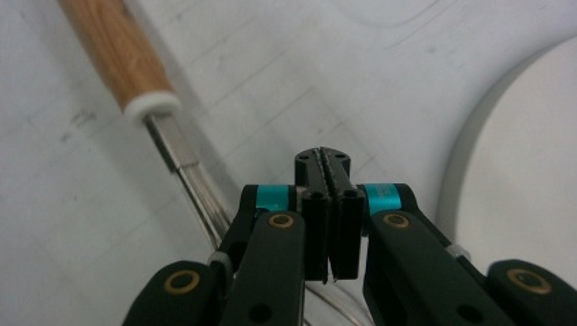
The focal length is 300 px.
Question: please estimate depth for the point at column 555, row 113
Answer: around 12.5 centimetres

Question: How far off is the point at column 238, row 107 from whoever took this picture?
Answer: around 12.2 centimetres

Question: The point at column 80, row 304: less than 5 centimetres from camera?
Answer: no

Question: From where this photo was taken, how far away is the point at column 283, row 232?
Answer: around 6.6 centimetres

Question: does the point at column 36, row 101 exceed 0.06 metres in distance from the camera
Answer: yes

